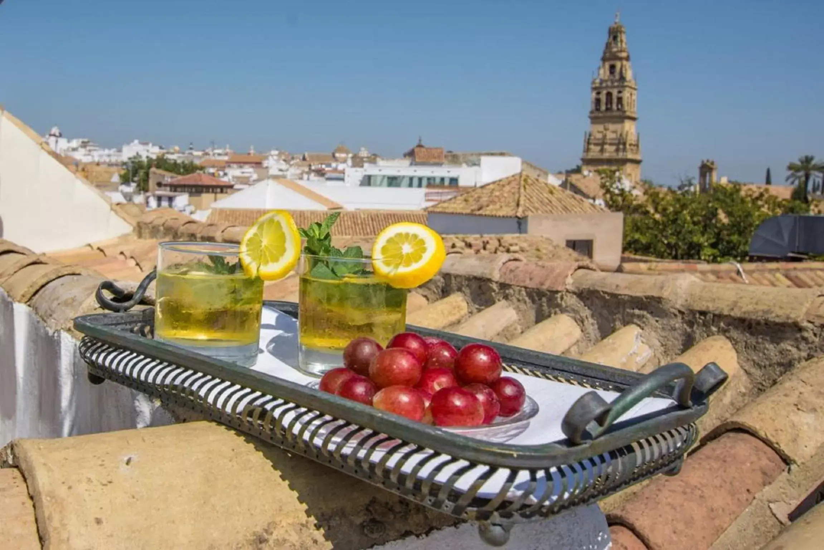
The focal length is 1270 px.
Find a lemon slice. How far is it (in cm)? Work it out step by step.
Location: (407, 255)
Edges: (372, 261), (443, 247)
Apparent span = sqrt((443 - 372)^2 + (261 - 247)^2) = 72 px
Actual span: about 5.2 cm
Distance from the camera = focal length * actual span / apparent span = 1270 * 5.2 / 72 = 91.7 cm
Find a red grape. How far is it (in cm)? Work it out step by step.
Location: (456, 407)
Edges: (429, 405), (483, 412)
Apparent span = sqrt((483 - 429)^2 + (412 - 405)^2) = 54 px
Actual span: about 3.1 cm
Distance from the camera = focal length * actual span / apparent span = 1270 * 3.1 / 54 = 72.9 cm
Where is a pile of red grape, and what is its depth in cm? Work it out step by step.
Location: (426, 380)
Edges: (325, 374), (525, 393)
Apparent span = sqrt((525 - 325)^2 + (393 - 374)^2) = 201 px
Actual span: about 12.2 cm
Distance from the camera = focal length * actual span / apparent span = 1270 * 12.2 / 201 = 77.1 cm
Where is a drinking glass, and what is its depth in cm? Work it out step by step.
Location: (208, 300)
Edges: (168, 242), (250, 365)
Apparent span = sqrt((250 - 168)^2 + (365 - 242)^2) = 148 px
Actual span: about 10.6 cm
Distance from the camera = focal length * actual span / apparent span = 1270 * 10.6 / 148 = 91.0 cm
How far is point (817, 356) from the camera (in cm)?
116.9
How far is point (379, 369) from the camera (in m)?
0.77
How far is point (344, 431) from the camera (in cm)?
73.6
